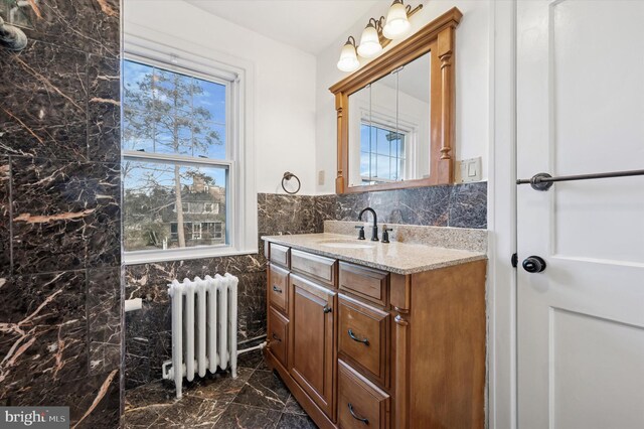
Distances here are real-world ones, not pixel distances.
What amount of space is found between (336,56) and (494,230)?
185 centimetres

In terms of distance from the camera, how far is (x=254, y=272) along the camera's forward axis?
2.13m

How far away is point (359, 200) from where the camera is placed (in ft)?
6.59

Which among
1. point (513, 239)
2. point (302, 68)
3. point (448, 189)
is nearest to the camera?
point (513, 239)

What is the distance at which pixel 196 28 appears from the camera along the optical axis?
1.93m

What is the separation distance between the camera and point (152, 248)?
6.07 feet

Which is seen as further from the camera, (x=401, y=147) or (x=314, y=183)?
(x=314, y=183)

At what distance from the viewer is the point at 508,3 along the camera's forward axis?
3.84 feet

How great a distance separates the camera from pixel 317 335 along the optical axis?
4.47 ft

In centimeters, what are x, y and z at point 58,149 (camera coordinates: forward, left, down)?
(75, 73, -18)

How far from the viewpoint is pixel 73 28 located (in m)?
0.76

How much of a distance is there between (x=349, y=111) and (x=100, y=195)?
5.71 feet

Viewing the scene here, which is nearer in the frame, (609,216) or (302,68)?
(609,216)

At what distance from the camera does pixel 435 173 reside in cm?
145

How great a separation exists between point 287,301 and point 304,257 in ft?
1.22

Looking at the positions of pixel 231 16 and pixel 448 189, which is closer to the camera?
pixel 448 189

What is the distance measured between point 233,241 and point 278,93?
4.26 feet

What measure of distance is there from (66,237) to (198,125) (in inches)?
58.9

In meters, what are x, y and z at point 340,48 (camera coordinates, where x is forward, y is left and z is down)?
(2.21, -0.15, -1.36)

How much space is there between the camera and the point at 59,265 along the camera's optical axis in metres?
0.75

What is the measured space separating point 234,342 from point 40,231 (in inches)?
54.2

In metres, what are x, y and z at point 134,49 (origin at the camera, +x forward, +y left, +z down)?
(1.74, 1.22, -1.07)

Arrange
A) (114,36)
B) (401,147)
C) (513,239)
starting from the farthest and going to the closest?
(401,147), (513,239), (114,36)
